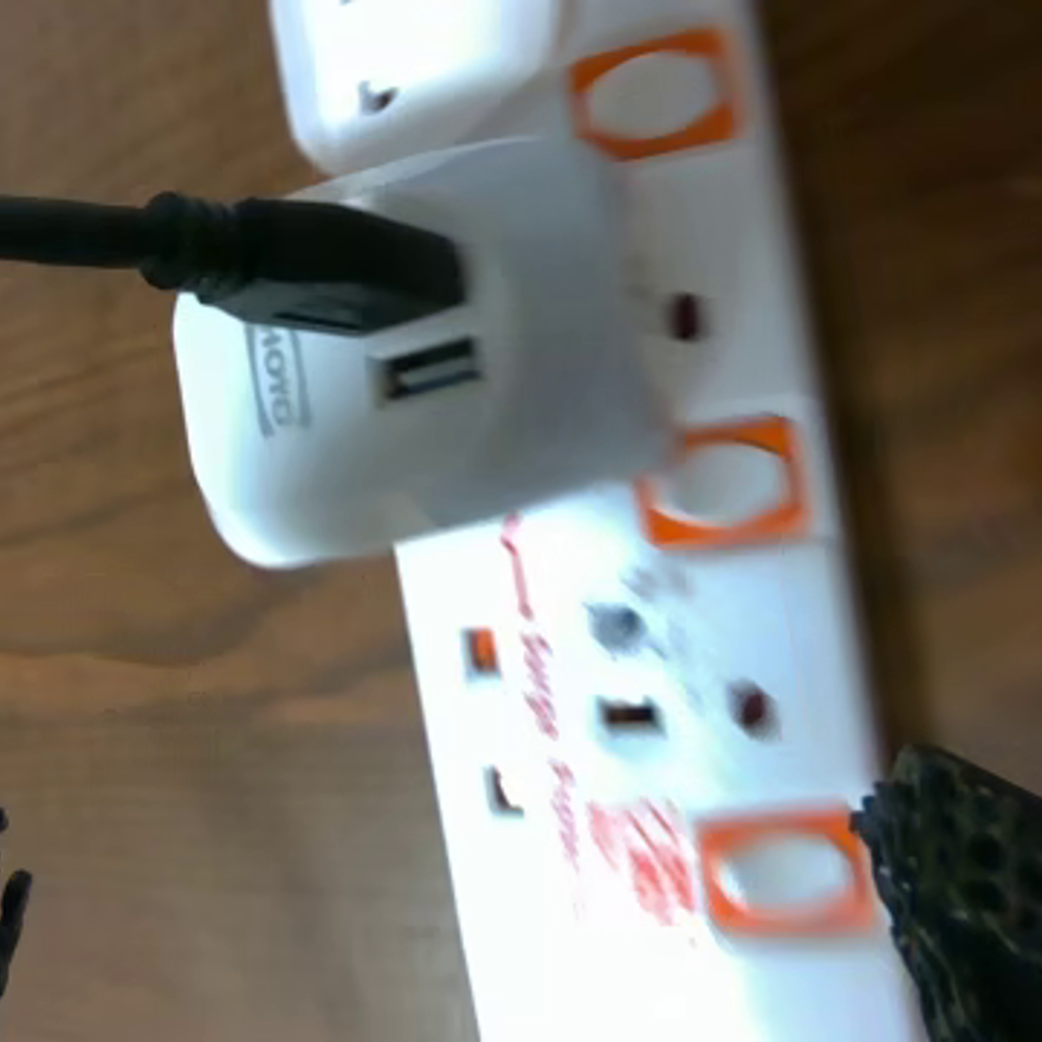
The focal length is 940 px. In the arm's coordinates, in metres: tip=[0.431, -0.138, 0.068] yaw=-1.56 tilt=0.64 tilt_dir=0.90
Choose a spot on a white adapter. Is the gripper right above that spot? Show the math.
White adapter: at (386, 435)
Where the gripper would land: (592, 729)
Error right in the picture: about -0.014 m
Error up in the picture: about 0.044 m
Picture right, in the arm's axes = (cos(yaw), sin(yaw)) = (cos(-1.56), sin(-1.56)) = (0.011, -1.000)
Picture up, in the arm's axes = (-sin(yaw), cos(yaw)) = (1.000, 0.011)
Move = error right * picture right + error up * picture up = -0.014 * (0.011, -1.000) + 0.044 * (1.000, 0.011) = (0.044, 0.014) m
New position = tip + move = (0.431, -0.138) + (0.044, 0.014) = (0.475, -0.124) m
Length of the move = sqrt(0.044^2 + 0.014^2) = 0.046 m
Lined up (within 0.02 m)? 0.046 >= 0.02, so no
